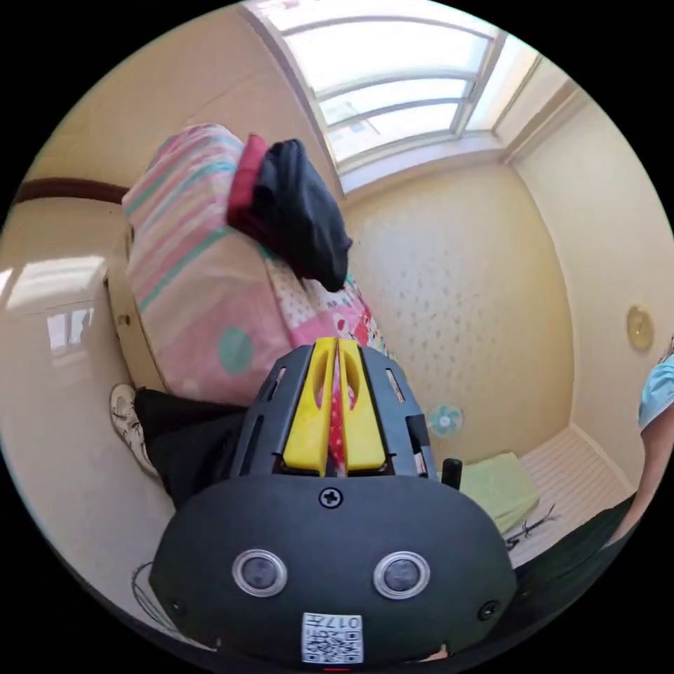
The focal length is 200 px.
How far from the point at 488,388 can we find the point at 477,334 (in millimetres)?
623

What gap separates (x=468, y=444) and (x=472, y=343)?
1.264m

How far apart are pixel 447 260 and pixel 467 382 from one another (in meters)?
1.230

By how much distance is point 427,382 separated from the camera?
1.879 m

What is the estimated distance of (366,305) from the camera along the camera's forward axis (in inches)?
71.03

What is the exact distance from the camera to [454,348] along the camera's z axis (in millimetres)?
1765

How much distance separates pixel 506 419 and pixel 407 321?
5.734 ft

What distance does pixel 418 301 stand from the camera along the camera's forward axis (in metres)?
1.735

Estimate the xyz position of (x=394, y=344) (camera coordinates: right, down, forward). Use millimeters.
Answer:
(525, -14, 1861)

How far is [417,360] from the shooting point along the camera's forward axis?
1.857 meters

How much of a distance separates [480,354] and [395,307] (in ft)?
3.323

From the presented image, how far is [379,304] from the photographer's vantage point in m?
1.797

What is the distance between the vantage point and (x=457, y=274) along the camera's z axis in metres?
1.604

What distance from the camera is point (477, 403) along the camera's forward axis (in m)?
1.817

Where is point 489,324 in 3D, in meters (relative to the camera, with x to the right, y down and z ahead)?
(1.481, -0.210, 1.645)

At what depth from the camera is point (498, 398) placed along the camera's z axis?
1755 millimetres

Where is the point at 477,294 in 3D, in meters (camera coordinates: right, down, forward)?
(1.317, -0.493, 1.608)
